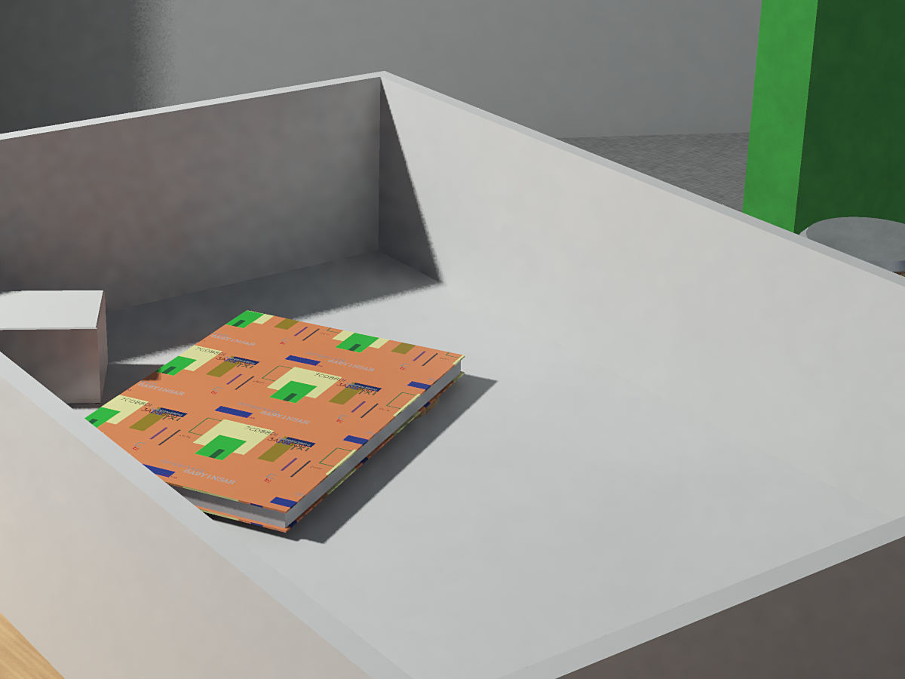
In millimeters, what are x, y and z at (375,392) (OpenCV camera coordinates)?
(-40, 28, 1000)

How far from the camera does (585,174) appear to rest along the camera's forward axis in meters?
1.052

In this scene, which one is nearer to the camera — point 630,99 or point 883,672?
point 883,672

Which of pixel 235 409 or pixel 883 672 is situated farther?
pixel 235 409

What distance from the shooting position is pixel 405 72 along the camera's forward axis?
430.6 cm

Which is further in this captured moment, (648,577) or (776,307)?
(776,307)

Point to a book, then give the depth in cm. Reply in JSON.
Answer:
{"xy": [273, 413], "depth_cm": 97.3}

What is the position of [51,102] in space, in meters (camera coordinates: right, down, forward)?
(-0.886, -0.524, 4.180)

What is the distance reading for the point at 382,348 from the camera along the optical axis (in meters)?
1.054

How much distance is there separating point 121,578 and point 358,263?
1.746ft

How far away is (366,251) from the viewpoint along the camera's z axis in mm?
1235

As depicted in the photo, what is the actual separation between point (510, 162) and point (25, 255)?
28.5 cm

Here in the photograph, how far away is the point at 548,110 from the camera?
173.47 inches

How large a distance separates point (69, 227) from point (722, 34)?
3486 millimetres

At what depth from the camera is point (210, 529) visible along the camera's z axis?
650mm

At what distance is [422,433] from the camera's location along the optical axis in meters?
0.991

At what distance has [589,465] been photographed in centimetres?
96.2

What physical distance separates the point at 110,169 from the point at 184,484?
0.892ft
